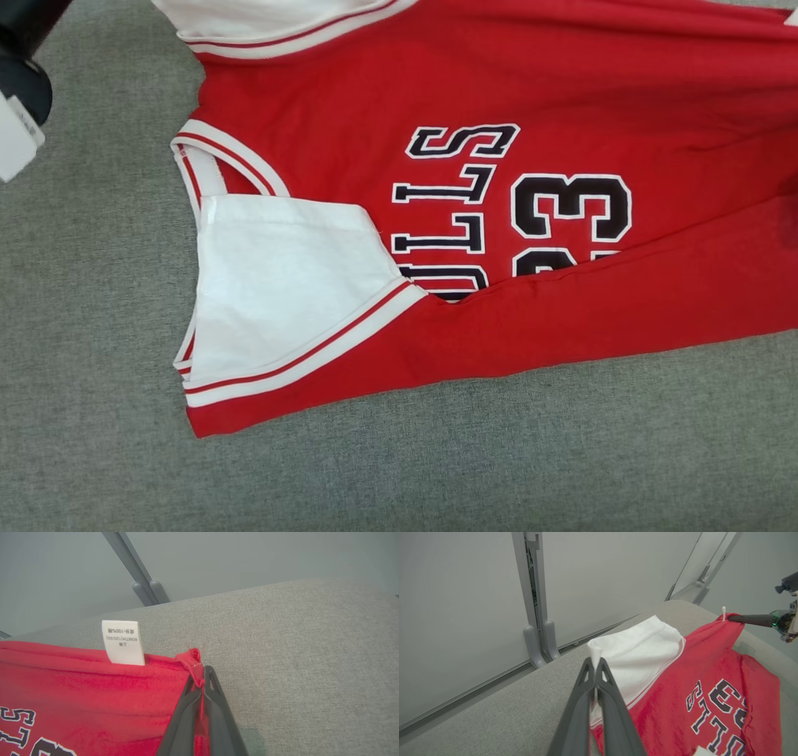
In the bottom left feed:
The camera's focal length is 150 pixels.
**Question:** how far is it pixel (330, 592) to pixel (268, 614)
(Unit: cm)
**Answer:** 9.1

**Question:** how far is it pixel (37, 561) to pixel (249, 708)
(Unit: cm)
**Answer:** 78.2

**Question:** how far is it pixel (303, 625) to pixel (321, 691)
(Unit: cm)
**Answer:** 8.1

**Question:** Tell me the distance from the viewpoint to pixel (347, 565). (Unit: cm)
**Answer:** 43.0

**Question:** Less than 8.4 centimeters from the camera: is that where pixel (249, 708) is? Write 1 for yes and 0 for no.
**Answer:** 0

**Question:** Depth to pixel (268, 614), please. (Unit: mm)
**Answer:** 201

